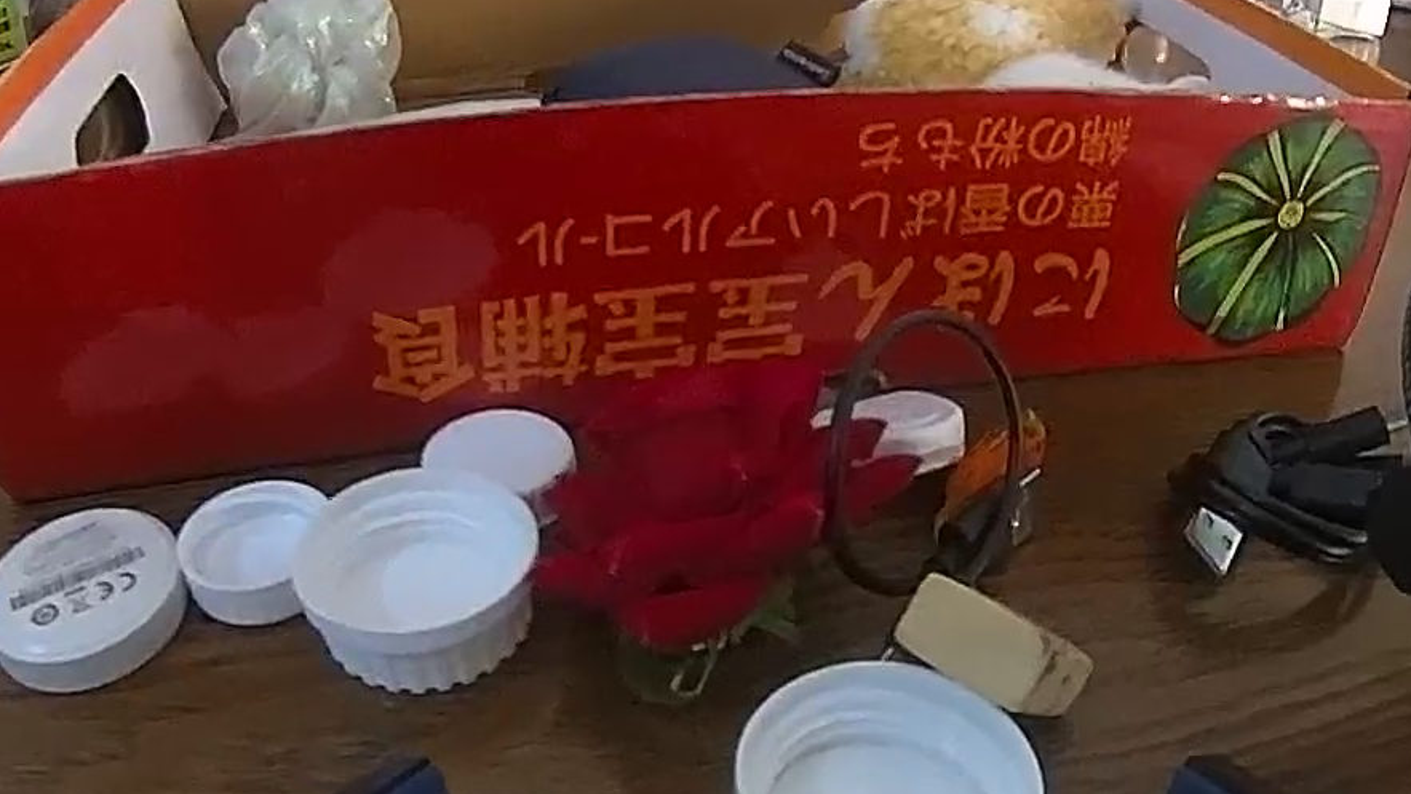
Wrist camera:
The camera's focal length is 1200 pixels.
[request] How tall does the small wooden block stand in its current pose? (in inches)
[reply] 1.0 inches
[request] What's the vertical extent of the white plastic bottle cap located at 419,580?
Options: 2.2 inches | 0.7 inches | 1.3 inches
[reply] 0.7 inches
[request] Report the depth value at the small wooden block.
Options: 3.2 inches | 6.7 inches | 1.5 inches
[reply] 6.7 inches
